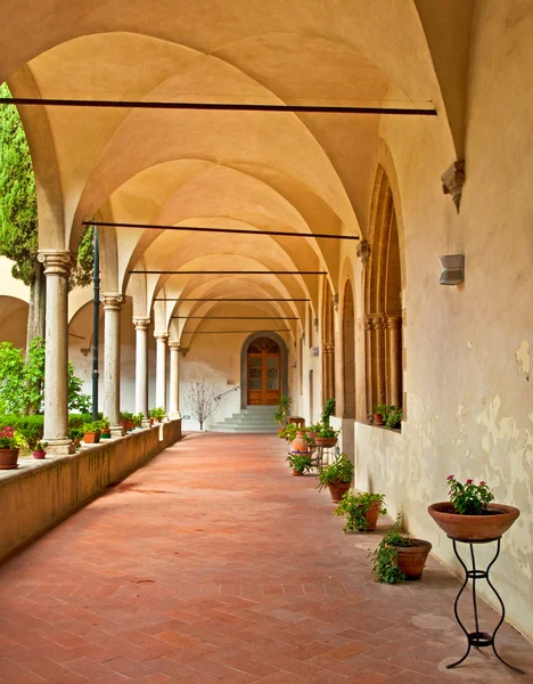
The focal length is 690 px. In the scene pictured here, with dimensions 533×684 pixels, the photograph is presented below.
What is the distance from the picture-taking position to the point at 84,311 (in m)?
25.4

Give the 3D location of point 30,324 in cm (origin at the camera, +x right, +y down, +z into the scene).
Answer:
(-433, -32, 1268)

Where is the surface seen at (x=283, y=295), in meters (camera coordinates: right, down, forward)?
(0.51, -1.42, 21.36)

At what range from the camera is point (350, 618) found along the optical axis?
13.0ft

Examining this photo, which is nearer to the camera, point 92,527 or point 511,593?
point 511,593

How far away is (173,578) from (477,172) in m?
3.45

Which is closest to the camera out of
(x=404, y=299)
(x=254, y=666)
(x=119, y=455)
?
(x=254, y=666)

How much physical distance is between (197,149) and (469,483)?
23.8ft

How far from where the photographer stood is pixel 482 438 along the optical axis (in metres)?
4.41

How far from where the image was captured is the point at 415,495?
6188mm

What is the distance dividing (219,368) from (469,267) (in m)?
23.4

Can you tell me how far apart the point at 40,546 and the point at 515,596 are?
3.97 meters

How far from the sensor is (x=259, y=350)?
91.7 feet

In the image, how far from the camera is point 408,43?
5.21m

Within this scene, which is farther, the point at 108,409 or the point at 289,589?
the point at 108,409

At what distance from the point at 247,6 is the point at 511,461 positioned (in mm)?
4420

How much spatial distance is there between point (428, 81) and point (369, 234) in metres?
3.66

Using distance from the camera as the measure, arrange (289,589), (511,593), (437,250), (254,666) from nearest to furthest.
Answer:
(254,666) < (511,593) < (289,589) < (437,250)

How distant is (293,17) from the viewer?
599 cm

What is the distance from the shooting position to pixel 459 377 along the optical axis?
4887 mm

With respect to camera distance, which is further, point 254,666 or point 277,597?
point 277,597

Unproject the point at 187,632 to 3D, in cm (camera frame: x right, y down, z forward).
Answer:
(-43, 156, 374)

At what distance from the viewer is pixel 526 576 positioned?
144 inches
